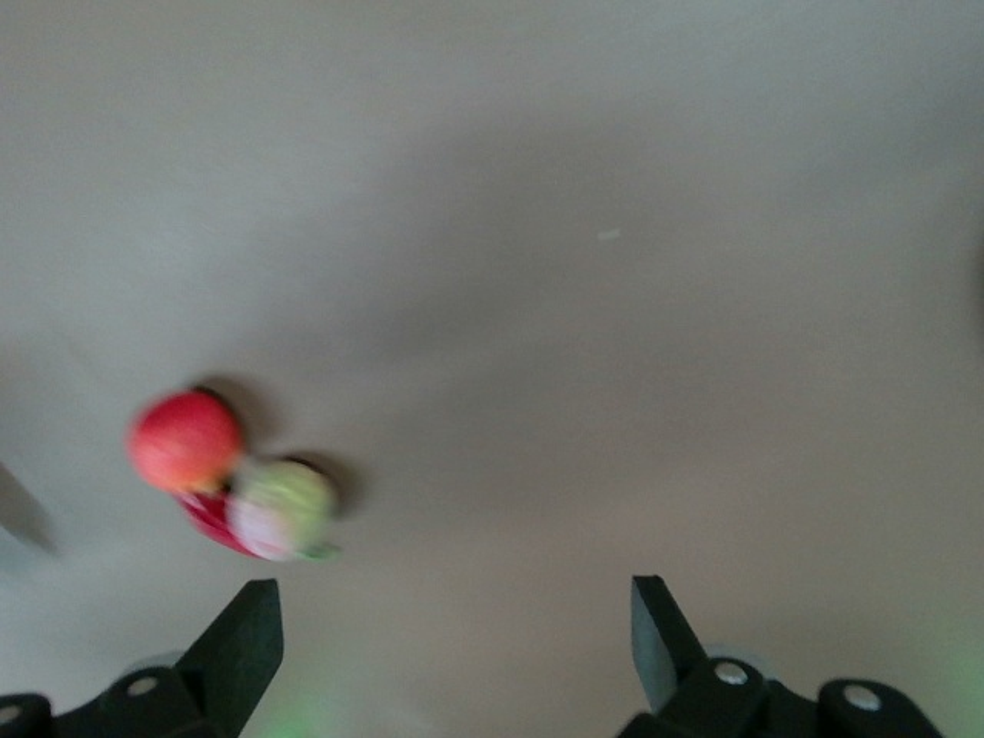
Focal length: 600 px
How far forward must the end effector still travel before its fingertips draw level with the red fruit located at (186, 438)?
about 294 millimeters
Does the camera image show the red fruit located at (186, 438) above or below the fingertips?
above
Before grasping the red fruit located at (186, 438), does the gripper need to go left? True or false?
true
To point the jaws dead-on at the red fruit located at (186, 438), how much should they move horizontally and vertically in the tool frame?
left by 225 millimeters, down by 26 millimeters
